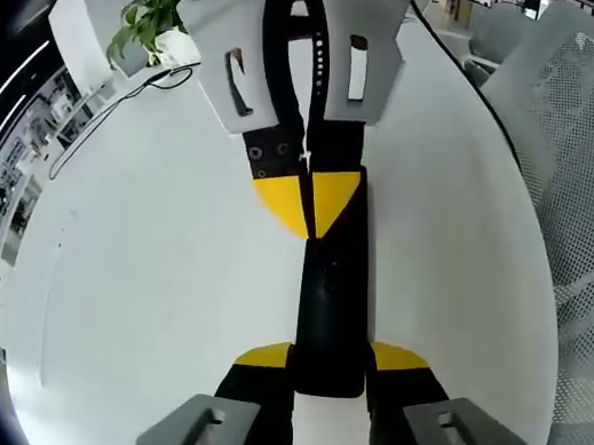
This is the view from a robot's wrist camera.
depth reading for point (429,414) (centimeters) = 4.6
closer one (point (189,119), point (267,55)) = point (267,55)
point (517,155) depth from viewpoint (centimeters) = 16.3
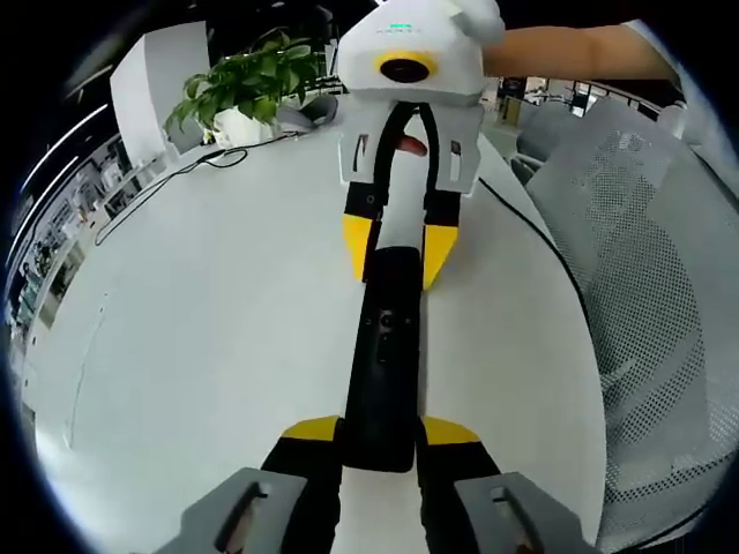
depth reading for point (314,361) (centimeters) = 15.3
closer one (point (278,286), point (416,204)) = point (278,286)
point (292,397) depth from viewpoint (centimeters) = 13.8
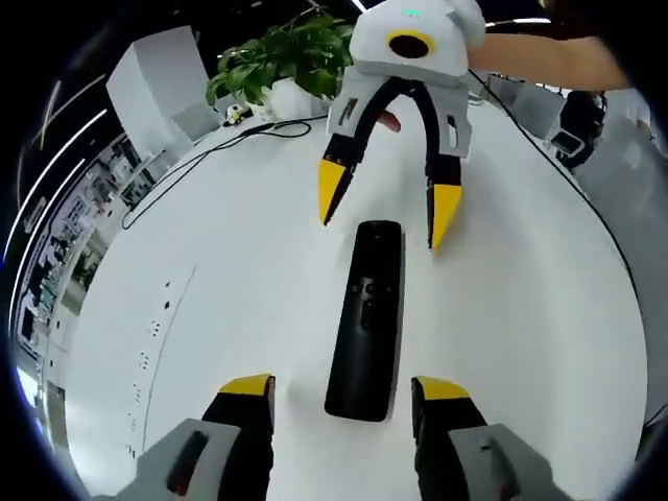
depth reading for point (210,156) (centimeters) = 48.4
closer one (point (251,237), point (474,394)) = point (474,394)
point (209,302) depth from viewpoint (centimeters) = 19.2
